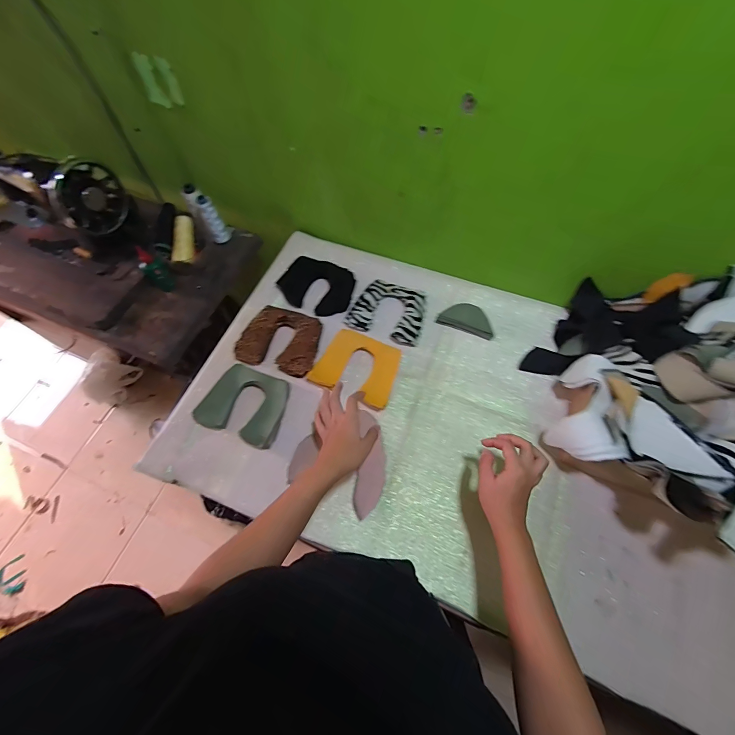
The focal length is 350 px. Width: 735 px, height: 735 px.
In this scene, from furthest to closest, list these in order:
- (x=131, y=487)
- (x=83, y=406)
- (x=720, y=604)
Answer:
(x=83, y=406) → (x=131, y=487) → (x=720, y=604)

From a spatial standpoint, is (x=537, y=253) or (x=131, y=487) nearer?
(x=537, y=253)

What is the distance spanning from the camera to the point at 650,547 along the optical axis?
52.8cm

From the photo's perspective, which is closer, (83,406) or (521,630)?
(521,630)

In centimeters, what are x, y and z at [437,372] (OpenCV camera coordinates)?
(13.8, 1.0, 67.6)

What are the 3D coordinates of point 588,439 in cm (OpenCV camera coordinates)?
(32.5, 10.5, 50.8)

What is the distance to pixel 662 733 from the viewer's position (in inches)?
37.63

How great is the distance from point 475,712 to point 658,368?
503 mm

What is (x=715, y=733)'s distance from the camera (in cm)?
44.1

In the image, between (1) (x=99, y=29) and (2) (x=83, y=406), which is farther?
(2) (x=83, y=406)

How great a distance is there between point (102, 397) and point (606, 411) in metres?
1.76

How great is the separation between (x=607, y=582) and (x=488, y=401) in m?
0.32

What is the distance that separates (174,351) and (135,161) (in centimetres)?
52.2

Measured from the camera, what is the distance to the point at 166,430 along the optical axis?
0.64m

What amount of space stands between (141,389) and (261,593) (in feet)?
4.63

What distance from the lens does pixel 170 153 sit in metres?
0.83

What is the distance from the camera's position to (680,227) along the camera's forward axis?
2.009ft

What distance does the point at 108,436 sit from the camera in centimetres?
143.8

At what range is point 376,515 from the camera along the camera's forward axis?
0.57m

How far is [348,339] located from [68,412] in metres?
1.50

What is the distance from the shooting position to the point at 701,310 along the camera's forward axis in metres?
0.57

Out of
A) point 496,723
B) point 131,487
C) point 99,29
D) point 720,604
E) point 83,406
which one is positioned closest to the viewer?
point 496,723

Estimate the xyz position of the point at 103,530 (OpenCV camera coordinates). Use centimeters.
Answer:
(-98.2, 60.7, 128.9)
